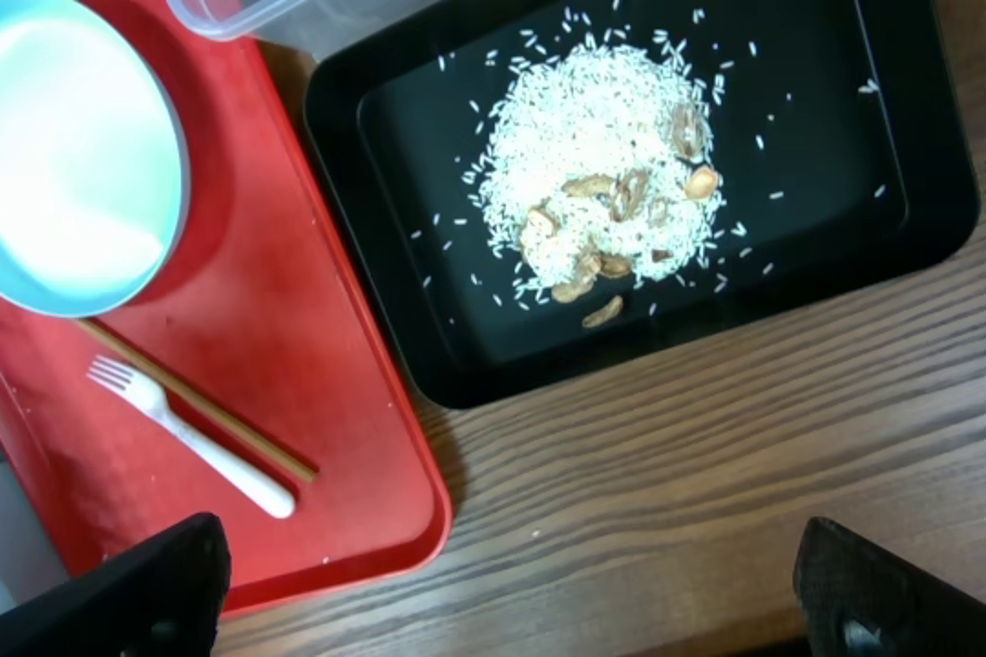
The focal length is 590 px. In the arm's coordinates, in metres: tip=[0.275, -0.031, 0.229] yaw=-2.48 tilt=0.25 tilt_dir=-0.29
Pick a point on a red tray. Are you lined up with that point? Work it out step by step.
Red tray: at (251, 320)
Spot straight below the gripper: (578, 297)
Offset right in the image ≈ -0.199 m
Offset up in the image ≈ -0.021 m
Image right, in the arm's axes = (cos(yaw), sin(yaw)) = (cos(-2.48), sin(-2.48)) = (-0.789, -0.614)
Image up, in the arm's axes = (-sin(yaw), cos(yaw)) = (0.614, -0.789)
Move = offset right × image right + offset up × image up = -0.199 × (-0.789, -0.614) + (-0.021) × (0.614, -0.789) = (0.144, 0.139) m
New position = tip + move = (0.275, -0.031) + (0.144, 0.139) = (0.419, 0.108) m
Length of the move = √(0.144² + 0.139²) = 0.200 m
Lined up (within 0.02 m)? 0.200 ≥ 0.02, so no
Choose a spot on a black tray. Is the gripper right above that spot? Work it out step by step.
Black tray: at (855, 143)
Spot straight below the gripper: (578, 297)
Offset right in the image ≈ 0.130 m
Offset up in the image ≈ 0.080 m
Image right, in the arm's axes = (cos(yaw), sin(yaw)) = (cos(-2.48), sin(-2.48)) = (-0.789, -0.614)
Image up, in the arm's axes = (-sin(yaw), cos(yaw)) = (0.614, -0.789)
Move = offset right × image right + offset up × image up = 0.130 × (-0.789, -0.614) + 0.080 × (0.614, -0.789) = (-0.053, -0.143) m
New position = tip + move = (0.275, -0.031) + (-0.053, -0.143) = (0.222, -0.174) m
Length of the move = √((-0.053)² + (-0.143)²) = 0.153 m
Lined up (within 0.02 m)? 0.153 ≥ 0.02, so no
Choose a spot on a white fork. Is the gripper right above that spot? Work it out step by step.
White fork: at (108, 373)
Spot straight below the gripper: (578, 297)
Offset right in the image ≈ -0.307 m
Offset up in the image ≈ -0.062 m
Image right, in the arm's axes = (cos(yaw), sin(yaw)) = (cos(-2.48), sin(-2.48)) = (-0.789, -0.614)
Image up, in the arm's axes = (-sin(yaw), cos(yaw)) = (0.614, -0.789)
Move = offset right × image right + offset up × image up = -0.307 × (-0.789, -0.614) + (-0.062) × (0.614, -0.789) = (0.204, 0.237) m
New position = tip + move = (0.275, -0.031) + (0.204, 0.237) = (0.479, 0.206) m
Length of the move = √(0.204² + 0.237²) = 0.313 m
Lined up (within 0.02 m)? 0.313 ≥ 0.02, so no
